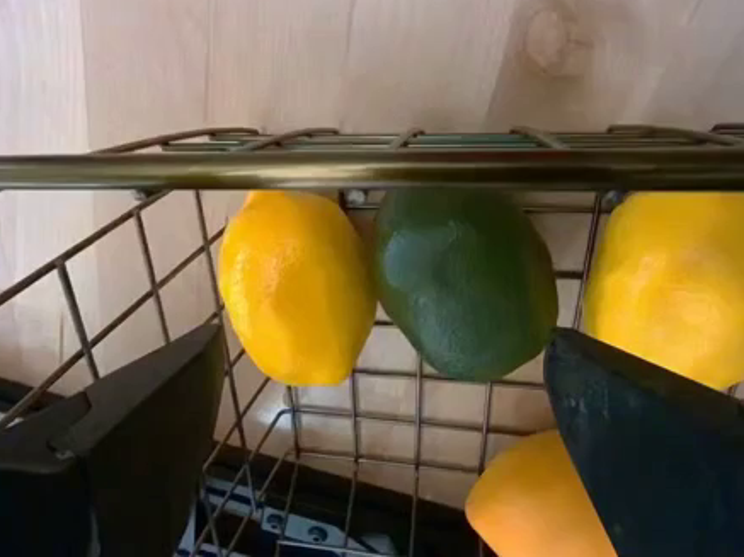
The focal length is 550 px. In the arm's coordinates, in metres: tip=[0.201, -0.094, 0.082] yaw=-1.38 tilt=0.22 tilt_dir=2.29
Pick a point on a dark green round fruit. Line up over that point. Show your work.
Dark green round fruit: pixel (465, 285)
Going straight down, the gripper lands at: (389, 239)
Error right in the picture ≈ 0.022 m
Error up in the picture ≈ -0.009 m
Picture right, in the arm's axes = (cos(yaw), sin(yaw)) = (cos(-1.38), sin(-1.38)) = (0.190, -0.982)
Picture up, in the arm's axes = (-sin(yaw), cos(yaw)) = (0.982, 0.190)
Move = error right × picture right + error up × picture up = 0.022 × (0.190, -0.982) + (-0.009) × (0.982, 0.190) = (-0.005, -0.023) m
Goal = tip + move = (0.201, -0.094) + (-0.005, -0.023) = (0.196, -0.117) m
Length of the move = √((-0.005)² + (-0.023)²) = 0.024 m
Lined up before moving (within 0.02 m)? 0.024 ≥ 0.02, so no
